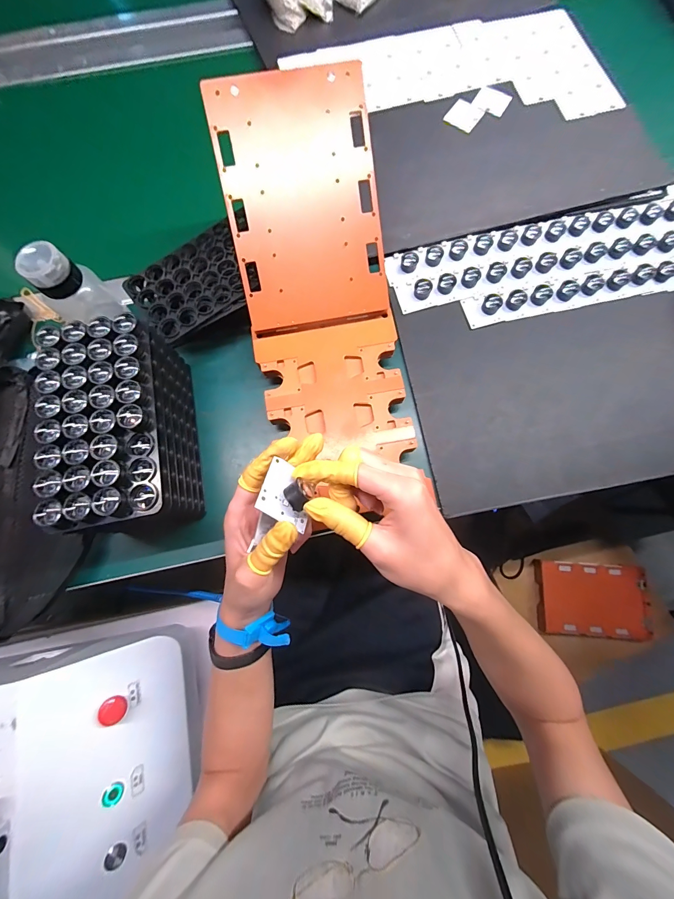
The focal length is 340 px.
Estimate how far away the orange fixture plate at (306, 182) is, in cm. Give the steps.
Edge pixels: (280, 71), (315, 326)
Actual size ~ 27.6 cm
Size in pixels = sqrt((315 - 280)**2 + (326 - 71)**2) = 257 px
Depth = focal length * actual size / size in pixels = 340 * 27.6 / 257 = 36.5 cm
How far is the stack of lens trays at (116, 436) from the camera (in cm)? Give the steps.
Edge pixels: (119, 316), (119, 526)
Actual size ~ 21.9 cm
Size in pixels = 526 - 316 = 210 px
Depth = focal length * actual size / size in pixels = 340 * 21.9 / 210 = 35.5 cm
